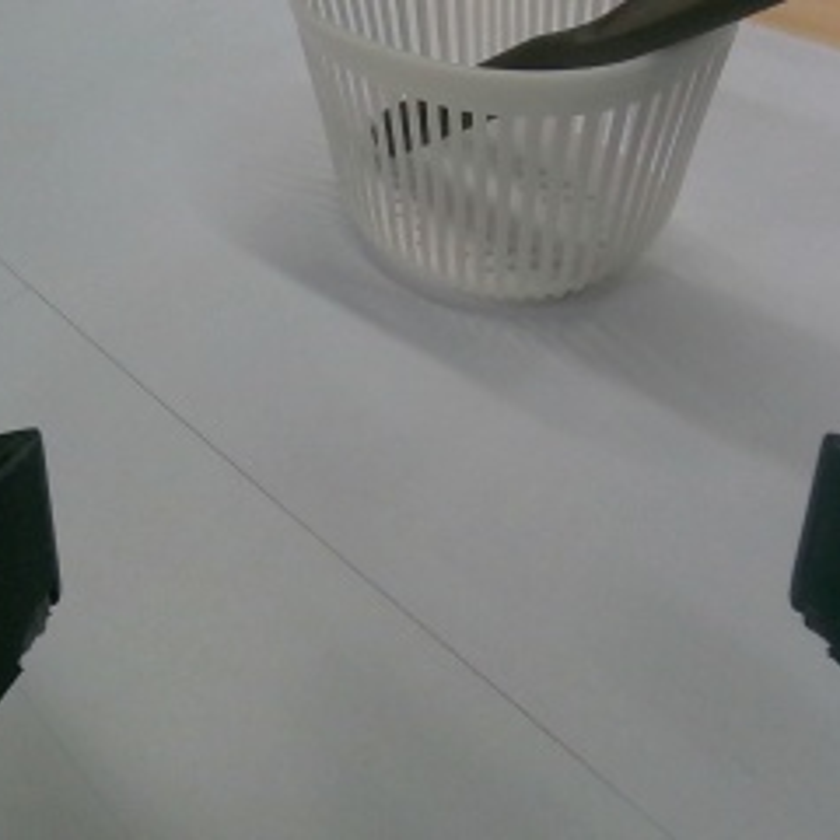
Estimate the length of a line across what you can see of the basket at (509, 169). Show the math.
Physical size ~ 11.5 cm
Opposite edges: (330, 150), (691, 150)
Size in pixels = 691 - 330 = 361 px
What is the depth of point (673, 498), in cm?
22.3
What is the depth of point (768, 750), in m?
0.185
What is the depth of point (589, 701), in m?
0.197
